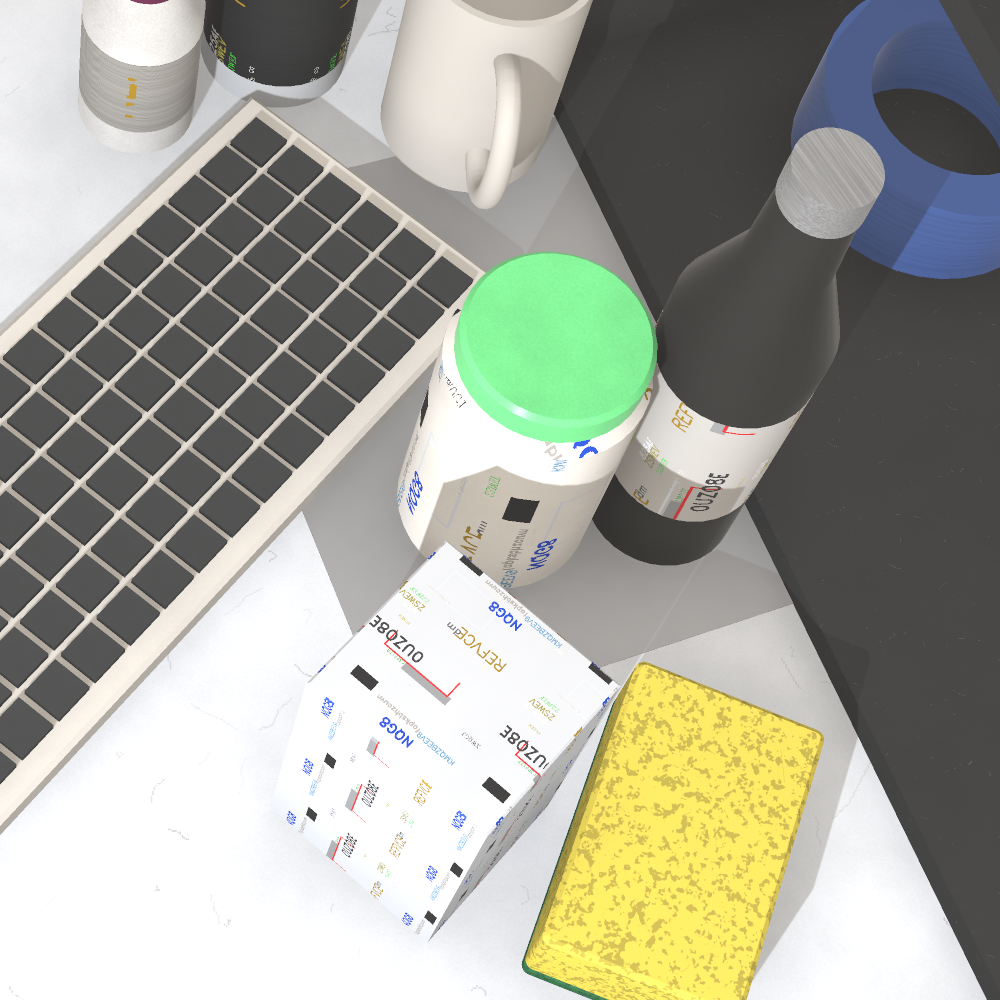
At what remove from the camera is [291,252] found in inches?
37.24

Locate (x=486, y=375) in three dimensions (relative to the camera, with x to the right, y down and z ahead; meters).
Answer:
(-0.004, -0.041, 0.802)

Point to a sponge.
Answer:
[675,846]

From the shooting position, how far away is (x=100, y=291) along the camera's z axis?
3.028 ft

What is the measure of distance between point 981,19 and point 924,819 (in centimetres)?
31.9

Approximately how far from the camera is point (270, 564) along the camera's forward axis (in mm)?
905

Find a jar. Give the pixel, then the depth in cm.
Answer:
(527,414), 79.9 cm

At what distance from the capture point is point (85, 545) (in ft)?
2.885

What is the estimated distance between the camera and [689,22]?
103.8cm

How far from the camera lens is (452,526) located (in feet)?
2.881

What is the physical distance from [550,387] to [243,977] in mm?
230

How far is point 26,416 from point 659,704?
10.08 inches

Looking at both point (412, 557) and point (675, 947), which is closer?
point (675, 947)

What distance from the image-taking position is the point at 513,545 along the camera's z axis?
2.875 feet

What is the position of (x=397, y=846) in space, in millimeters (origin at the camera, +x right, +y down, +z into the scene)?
(-34, 115, 804)

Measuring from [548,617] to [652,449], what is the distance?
87 millimetres

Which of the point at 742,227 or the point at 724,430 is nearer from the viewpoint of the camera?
the point at 724,430

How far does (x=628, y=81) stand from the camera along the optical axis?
101.8 centimetres

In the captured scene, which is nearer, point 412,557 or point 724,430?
point 724,430
